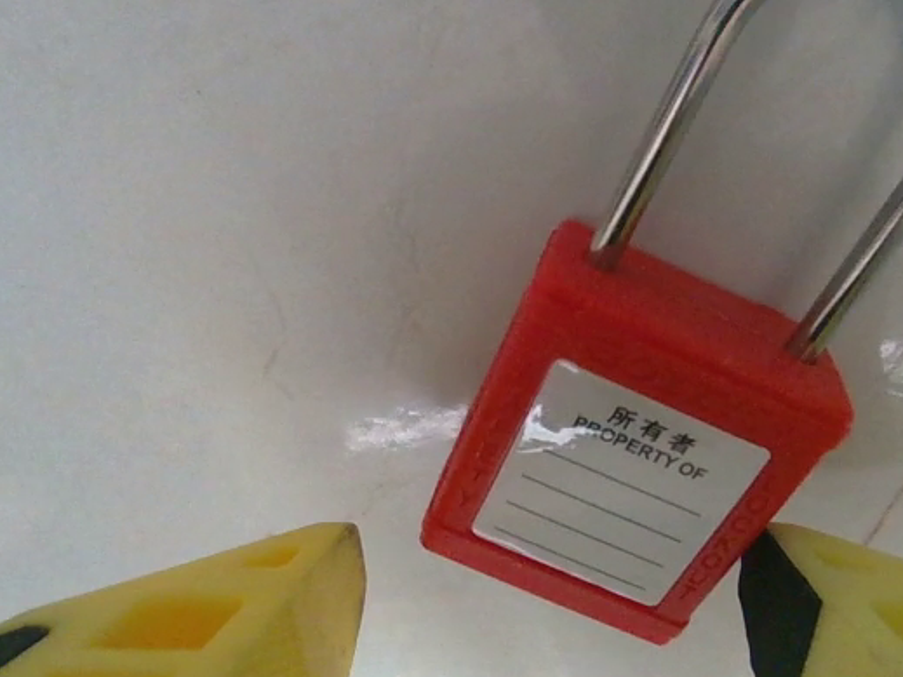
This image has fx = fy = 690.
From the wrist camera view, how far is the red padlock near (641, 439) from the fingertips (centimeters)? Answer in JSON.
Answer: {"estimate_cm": 2.6}
